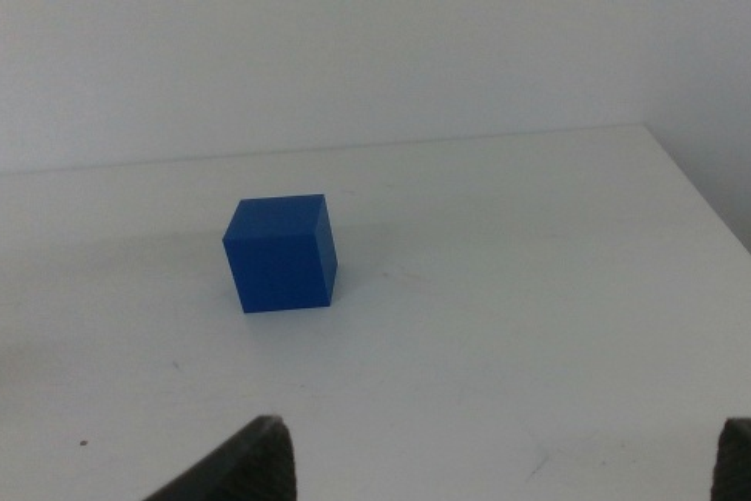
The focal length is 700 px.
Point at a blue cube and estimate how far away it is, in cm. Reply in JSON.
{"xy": [281, 253], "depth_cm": 39.1}
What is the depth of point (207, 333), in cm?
39.9
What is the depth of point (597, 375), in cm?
35.1
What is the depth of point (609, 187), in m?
0.534
